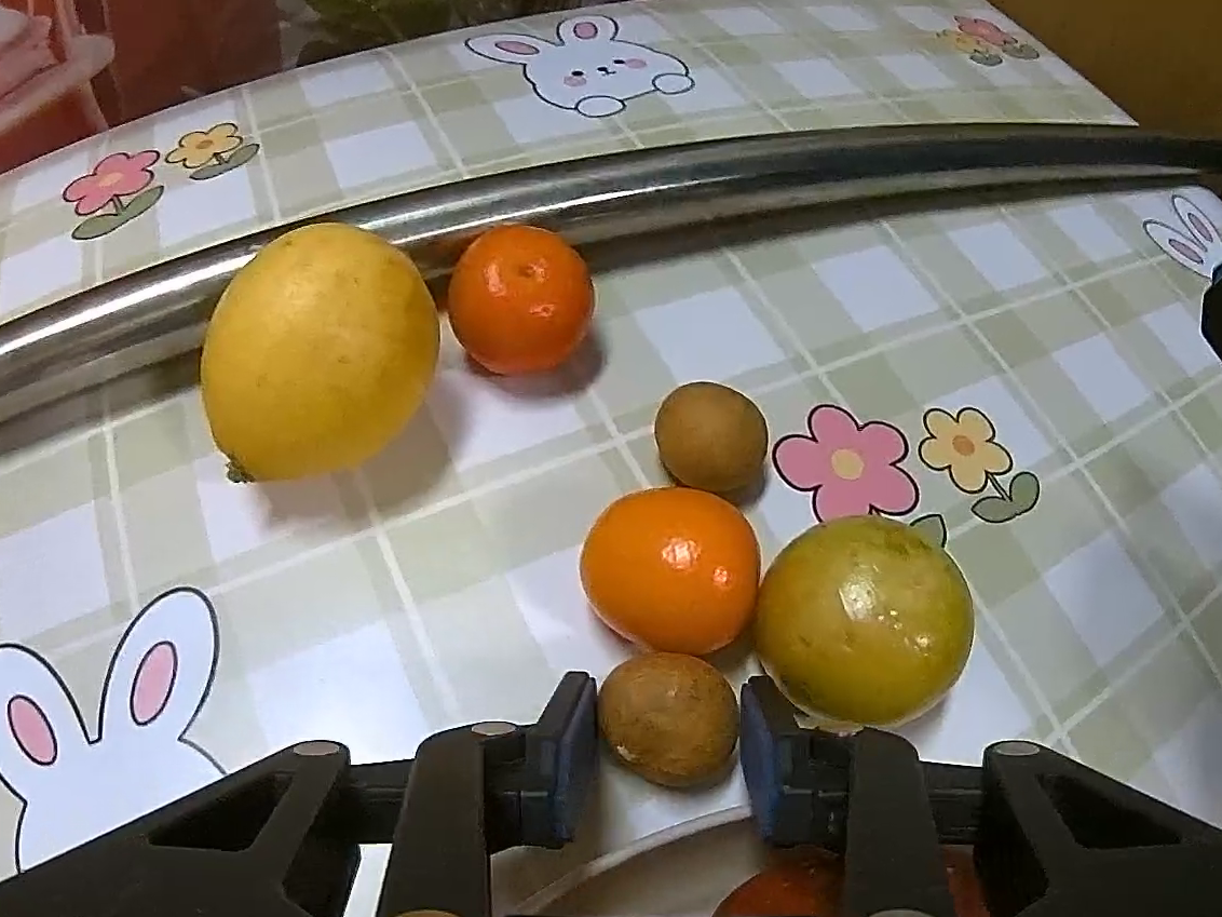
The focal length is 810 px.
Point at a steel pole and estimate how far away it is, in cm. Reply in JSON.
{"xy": [788, 166], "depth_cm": 22.7}
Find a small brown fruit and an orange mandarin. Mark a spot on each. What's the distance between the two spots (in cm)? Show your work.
Small brown fruit: at (669, 719), depth ≈ 14.1 cm
Orange mandarin: at (671, 569), depth ≈ 15.2 cm
Difference in the image plane ≈ 2.6 cm
Depth difference = 15.2 − 14.1 = 1.1 cm
Distance = √(difference in the image plane² + depth difference²) = √(2.6² + 1.1²) = 2.8 cm
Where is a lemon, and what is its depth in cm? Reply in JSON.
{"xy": [321, 350], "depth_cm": 14.7}
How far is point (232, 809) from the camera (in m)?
0.079
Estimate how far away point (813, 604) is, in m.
0.146
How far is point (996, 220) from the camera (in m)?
0.270
